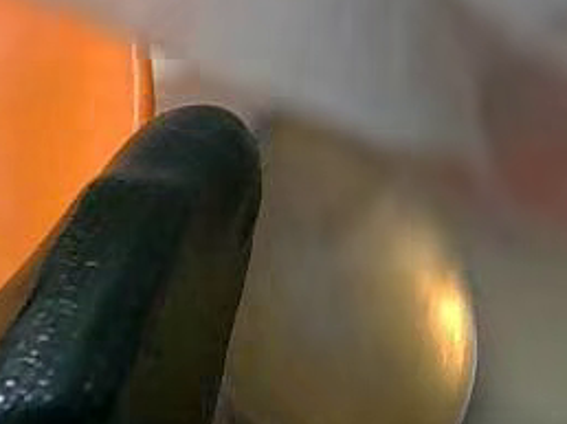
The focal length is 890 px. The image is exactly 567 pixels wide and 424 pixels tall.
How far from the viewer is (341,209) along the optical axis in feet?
0.49

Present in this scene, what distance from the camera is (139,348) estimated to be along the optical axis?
0.06 metres

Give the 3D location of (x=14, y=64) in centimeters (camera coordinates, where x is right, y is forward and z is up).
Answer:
(-5.3, 18.1, 2.9)

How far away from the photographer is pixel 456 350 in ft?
0.47

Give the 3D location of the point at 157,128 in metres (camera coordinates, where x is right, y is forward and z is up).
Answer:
(-0.013, 0.095, 0.009)

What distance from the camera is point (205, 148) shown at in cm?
8.7

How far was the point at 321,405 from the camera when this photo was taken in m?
0.14

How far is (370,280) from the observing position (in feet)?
0.48

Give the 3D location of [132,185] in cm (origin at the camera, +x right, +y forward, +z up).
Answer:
(-1.2, 7.6, 0.2)

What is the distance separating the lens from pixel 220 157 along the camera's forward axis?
88 mm

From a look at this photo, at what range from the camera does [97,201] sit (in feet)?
0.24

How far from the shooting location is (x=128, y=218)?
72mm
